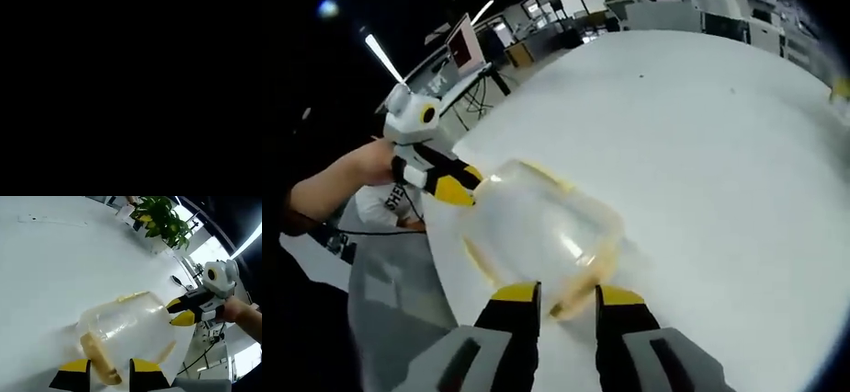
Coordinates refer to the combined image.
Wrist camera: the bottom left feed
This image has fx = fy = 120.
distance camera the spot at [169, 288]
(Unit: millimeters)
570 millimeters
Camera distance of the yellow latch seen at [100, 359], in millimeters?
106 millimeters
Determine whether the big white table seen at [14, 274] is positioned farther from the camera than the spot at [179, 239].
no
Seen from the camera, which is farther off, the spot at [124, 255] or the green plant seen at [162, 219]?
the green plant seen at [162, 219]
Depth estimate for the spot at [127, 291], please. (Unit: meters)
0.321 meters
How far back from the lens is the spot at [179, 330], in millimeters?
423 millimeters
